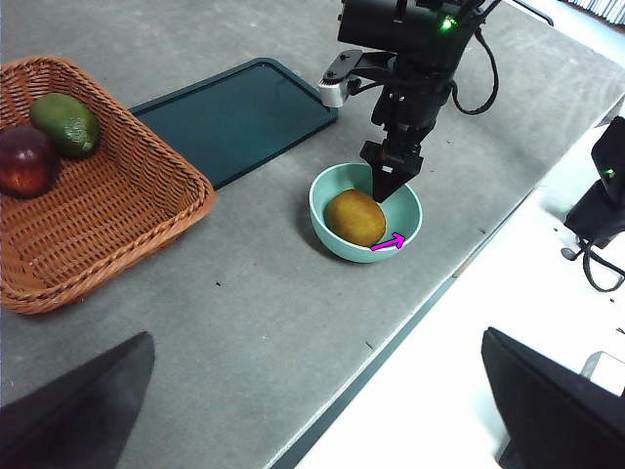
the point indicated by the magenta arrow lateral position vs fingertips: Right: 86 millimeters
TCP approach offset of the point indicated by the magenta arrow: 328 millimeters
